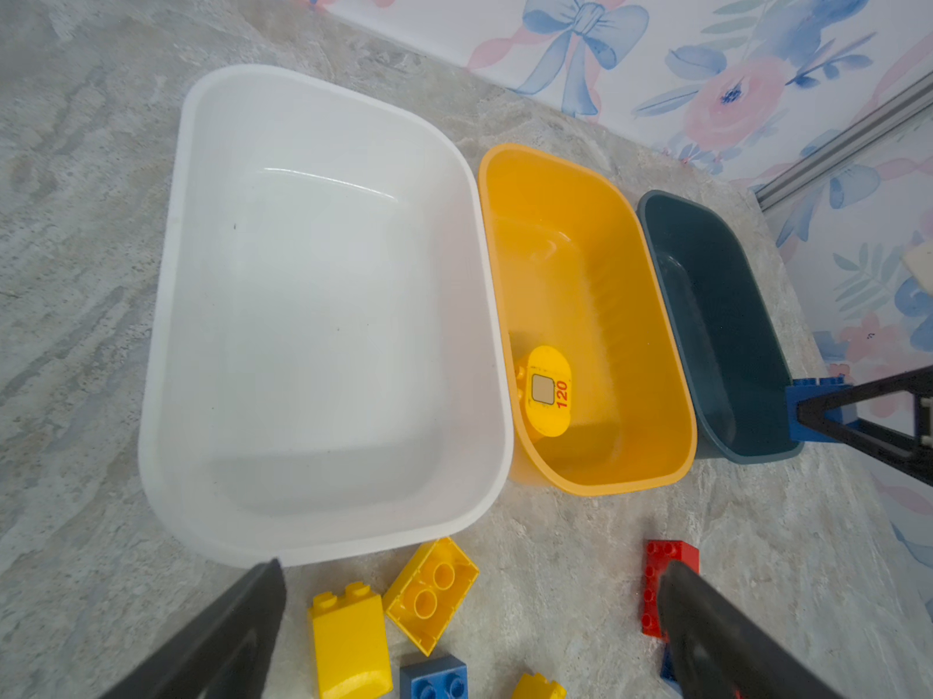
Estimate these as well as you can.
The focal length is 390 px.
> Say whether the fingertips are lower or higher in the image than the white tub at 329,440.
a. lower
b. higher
a. lower
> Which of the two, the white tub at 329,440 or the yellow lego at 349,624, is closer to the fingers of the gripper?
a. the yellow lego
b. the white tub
a. the yellow lego
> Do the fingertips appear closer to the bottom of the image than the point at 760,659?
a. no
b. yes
a. no
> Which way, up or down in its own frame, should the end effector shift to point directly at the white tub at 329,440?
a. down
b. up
a. down
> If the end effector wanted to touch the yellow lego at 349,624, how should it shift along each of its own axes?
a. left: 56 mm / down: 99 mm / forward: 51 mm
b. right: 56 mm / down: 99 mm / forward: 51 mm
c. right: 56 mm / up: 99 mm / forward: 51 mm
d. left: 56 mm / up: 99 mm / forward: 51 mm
a. left: 56 mm / down: 99 mm / forward: 51 mm
